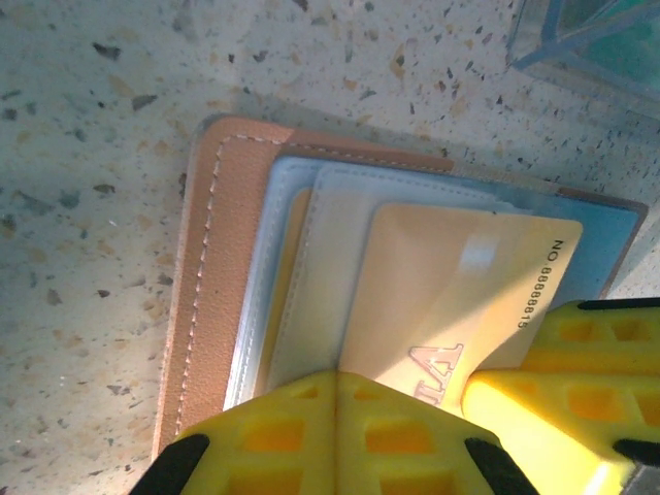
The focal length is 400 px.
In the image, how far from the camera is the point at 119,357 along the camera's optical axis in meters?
0.07

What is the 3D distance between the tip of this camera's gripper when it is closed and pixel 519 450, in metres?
0.04

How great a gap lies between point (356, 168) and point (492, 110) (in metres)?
0.04

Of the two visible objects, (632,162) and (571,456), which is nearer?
(571,456)

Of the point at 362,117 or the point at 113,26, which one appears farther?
the point at 362,117

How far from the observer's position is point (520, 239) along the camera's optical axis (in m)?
0.09

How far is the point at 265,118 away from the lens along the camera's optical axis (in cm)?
7.0

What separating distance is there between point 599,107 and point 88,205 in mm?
136

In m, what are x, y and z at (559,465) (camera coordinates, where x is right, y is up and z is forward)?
(0.048, -0.046, 0.083)

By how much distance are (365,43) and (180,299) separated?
5.8 cm

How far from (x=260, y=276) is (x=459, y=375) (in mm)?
64

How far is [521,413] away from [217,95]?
9.2 centimetres

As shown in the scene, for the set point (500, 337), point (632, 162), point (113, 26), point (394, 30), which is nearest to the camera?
point (113, 26)

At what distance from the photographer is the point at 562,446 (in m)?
0.08

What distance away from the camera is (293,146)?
73mm

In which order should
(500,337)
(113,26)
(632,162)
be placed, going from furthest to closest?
(632,162) > (500,337) > (113,26)

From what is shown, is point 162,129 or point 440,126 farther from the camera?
point 440,126

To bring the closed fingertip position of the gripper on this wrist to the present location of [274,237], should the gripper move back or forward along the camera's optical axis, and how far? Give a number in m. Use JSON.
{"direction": "back", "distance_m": 0.017}

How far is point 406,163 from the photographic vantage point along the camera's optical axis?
0.09 meters

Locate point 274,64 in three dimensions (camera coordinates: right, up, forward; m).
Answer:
(-0.009, 0.031, 0.068)

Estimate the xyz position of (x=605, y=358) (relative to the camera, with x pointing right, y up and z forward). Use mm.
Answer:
(70, -28, 101)

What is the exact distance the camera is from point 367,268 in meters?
0.09

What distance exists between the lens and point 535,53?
92mm

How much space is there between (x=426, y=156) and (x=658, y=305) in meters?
0.08

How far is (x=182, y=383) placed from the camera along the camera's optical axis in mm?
81

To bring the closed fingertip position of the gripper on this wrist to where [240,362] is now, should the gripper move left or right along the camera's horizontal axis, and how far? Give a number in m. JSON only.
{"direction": "left", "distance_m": 0.020}

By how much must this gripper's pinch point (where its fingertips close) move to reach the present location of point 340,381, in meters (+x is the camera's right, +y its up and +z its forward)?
(0.001, 0.006, -0.010)
